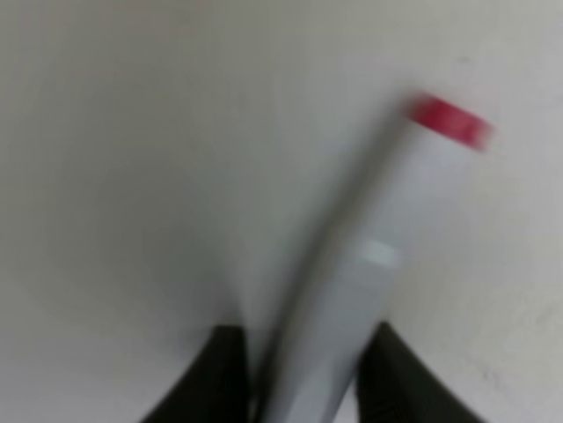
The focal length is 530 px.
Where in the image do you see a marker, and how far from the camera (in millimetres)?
x=353, y=283, 114mm
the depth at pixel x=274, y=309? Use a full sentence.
The camera is separated from pixel x=274, y=309 by 119mm.
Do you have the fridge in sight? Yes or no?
no
